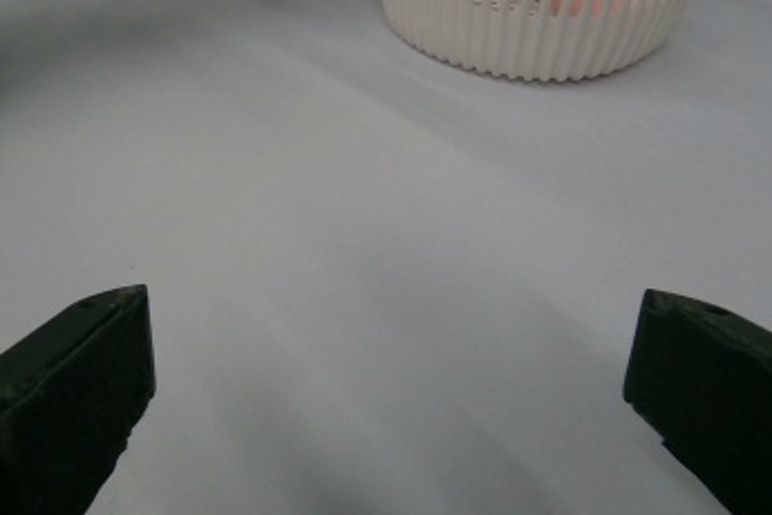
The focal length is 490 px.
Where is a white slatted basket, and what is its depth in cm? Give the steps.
Pixel: (529, 36)
Edges: (403, 38), (665, 38)
Size in pixels = 665 - 403 = 262 px
Physical size: about 11.8 cm
Distance from the camera = focal length * physical size / size in pixels = 490 * 11.8 / 262 = 22.1 cm
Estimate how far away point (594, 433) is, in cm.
12.3
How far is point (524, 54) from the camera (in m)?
0.21
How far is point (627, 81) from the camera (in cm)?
21.7
